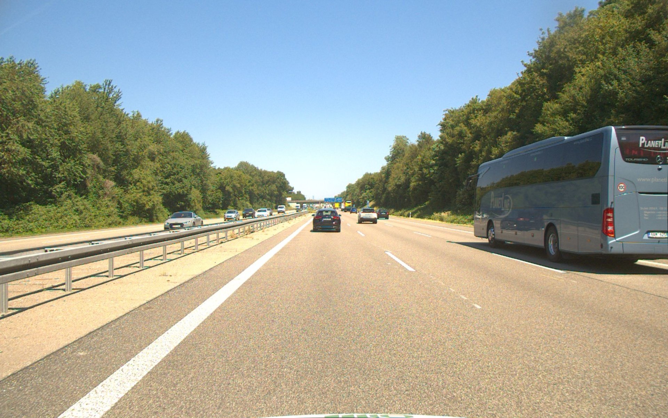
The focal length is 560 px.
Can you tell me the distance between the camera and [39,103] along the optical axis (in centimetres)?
5242

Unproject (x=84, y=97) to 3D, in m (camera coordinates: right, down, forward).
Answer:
(-33.20, -13.36, 73.10)

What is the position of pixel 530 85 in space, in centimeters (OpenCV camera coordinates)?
(1547, -924, 4560)

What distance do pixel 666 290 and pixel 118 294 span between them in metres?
9.85

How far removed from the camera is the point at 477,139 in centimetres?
7171

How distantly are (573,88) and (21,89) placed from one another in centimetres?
4728

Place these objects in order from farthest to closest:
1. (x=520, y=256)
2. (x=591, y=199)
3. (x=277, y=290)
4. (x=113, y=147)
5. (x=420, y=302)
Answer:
(x=113, y=147)
(x=520, y=256)
(x=591, y=199)
(x=277, y=290)
(x=420, y=302)

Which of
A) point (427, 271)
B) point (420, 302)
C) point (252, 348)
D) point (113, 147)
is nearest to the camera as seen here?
point (252, 348)

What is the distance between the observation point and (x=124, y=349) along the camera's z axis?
19.3ft

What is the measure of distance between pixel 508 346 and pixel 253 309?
3.72 m

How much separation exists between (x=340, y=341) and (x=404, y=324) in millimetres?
1191

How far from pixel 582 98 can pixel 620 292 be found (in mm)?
31973

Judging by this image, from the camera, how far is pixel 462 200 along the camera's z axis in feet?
232

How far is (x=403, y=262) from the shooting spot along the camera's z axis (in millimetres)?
15373

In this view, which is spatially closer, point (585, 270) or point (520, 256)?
point (585, 270)

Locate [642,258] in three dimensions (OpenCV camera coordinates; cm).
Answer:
(726, 122, 1349)

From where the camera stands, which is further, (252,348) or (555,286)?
(555,286)

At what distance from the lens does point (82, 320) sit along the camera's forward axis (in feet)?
23.8

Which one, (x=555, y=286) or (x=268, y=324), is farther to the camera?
(x=555, y=286)

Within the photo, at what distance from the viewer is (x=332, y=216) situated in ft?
111

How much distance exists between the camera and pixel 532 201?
18.4 m

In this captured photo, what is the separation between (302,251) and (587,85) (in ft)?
92.7

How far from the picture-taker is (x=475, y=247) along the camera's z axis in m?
21.6
